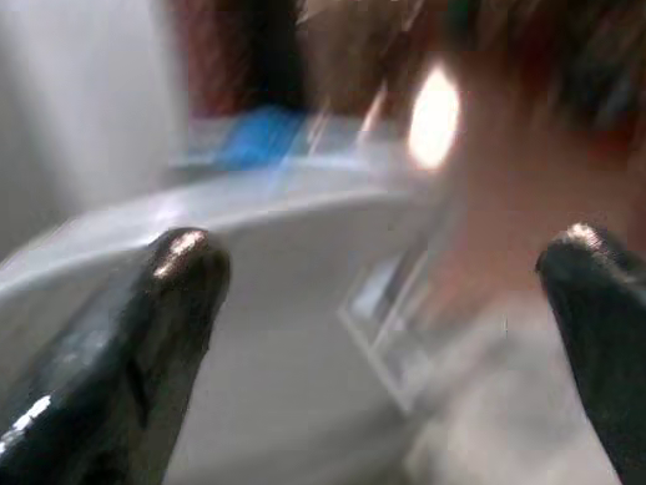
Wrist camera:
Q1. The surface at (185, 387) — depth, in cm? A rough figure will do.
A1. 8 cm

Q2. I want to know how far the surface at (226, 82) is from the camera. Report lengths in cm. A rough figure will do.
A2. 94 cm

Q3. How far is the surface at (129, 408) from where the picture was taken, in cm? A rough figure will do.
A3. 6 cm

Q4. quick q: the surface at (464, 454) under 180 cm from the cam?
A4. Yes

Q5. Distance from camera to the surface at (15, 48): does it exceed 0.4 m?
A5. Yes

